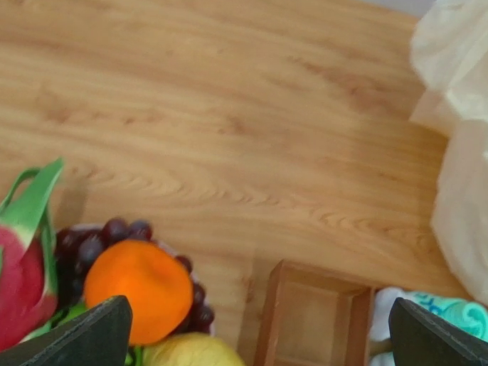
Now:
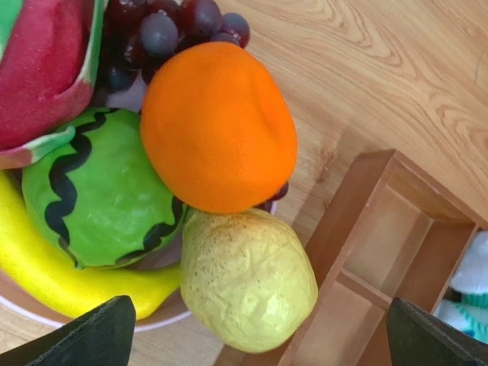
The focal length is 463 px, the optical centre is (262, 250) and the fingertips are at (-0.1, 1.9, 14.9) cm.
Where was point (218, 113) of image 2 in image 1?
[120, 284]
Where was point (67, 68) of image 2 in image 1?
[35, 290]
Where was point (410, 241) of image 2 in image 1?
[339, 318]
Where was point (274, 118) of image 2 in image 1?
[163, 272]
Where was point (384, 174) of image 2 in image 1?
[280, 279]
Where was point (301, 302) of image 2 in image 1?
out of view
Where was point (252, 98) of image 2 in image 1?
[141, 266]
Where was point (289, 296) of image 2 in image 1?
out of view
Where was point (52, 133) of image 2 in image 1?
[36, 329]
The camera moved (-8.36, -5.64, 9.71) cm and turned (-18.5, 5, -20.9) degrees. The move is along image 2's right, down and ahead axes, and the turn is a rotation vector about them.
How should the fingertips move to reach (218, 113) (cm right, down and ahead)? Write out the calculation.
In image 1: (120, 284)
Lens distortion: small
With the camera's turn undone = (120, 284) rotated by (18.5, -5, 20.9) degrees = (92, 68)
Parallax in x = 92 - 218 = -126 px
Pixels from centre = 92 - 262 = -170 px
Depth = (focal length * move right - pixels from centre * move ahead) / parallax = (463 * (-8.36) - (-170) * 9.71) / (-126) = (-3870.68 - (-1650.7)) / (-126) = -2219.98 / (-126) = 17.6 cm
Right of the camera = (x - centre x) * depth / focal length = (218 - 262) * 17.6 / 463 = -1.7 cm
Down from the camera = (y - centre y) * depth / focal length = (113 - 250) * 17.6 / 463 = -5.2 cm
From the fingertips = (right, down, depth) - fingertips = (-1.7, -5.2, 17.6) - (-0.1, 1.9, 14.9) = (-1.6, -7.1, 2.7) cm
Between the fingers? no
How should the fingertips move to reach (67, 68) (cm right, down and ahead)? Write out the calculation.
In image 1: (35, 290)
Lens distortion: small
With the camera's turn undone = (35, 290) rotated by (18.5, -5, 20.9) degrees = (-2, 37)
Parallax in x = -2 - 67 = -69 px
Pixels from centre = -2 - 262 = -264 px
Depth = (focal length * move right - pixels from centre * move ahead) / parallax = (463 * (-8.36) - (-264) * 9.71) / (-69) = (-3870.68 - (-2563.44)) / (-69) = -1307.24 / (-69) = 18.9 cm
Right of the camera ~ -8.1 cm
Down from the camera ~ -7.6 cm
From the fingertips = (right, down, depth) - fingertips = (-8.1, -7.6, 18.9) - (-0.1, 1.9, 14.9) = (-8.0, -9.5, 4.0) cm
Between the fingers? no
